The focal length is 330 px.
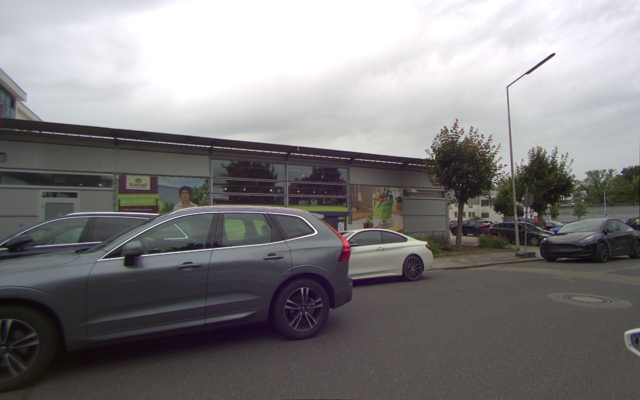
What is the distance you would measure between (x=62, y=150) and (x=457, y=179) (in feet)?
58.8

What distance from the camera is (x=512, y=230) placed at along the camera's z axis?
16.7m

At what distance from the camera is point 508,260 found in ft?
42.3

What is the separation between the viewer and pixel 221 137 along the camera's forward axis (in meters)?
14.0

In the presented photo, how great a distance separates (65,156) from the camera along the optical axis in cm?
1293

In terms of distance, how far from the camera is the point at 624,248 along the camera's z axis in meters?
12.9

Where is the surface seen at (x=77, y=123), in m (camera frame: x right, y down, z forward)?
(-8.95, -2.76, 11.97)

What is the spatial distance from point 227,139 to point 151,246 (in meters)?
12.7

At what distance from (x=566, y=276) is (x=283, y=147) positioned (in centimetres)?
1256

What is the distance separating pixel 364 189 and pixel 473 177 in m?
5.79

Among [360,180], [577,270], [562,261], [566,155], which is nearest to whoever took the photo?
[577,270]

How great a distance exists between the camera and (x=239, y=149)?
620 inches

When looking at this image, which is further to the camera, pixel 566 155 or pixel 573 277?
pixel 566 155

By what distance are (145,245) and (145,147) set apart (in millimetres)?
12452

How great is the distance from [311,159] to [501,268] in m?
10.7

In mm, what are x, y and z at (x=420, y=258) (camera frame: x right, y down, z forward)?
(2592, 1417, 8658)

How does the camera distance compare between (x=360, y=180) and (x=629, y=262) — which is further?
(x=360, y=180)

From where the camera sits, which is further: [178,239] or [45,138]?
[45,138]

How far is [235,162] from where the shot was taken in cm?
1913

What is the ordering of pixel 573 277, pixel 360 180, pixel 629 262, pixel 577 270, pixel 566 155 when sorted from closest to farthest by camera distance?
pixel 573 277, pixel 577 270, pixel 629 262, pixel 360 180, pixel 566 155

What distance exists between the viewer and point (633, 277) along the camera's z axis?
7870 mm

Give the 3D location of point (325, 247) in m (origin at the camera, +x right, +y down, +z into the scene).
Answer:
(0.04, 0.57, 4.32)

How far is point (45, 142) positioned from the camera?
12661mm
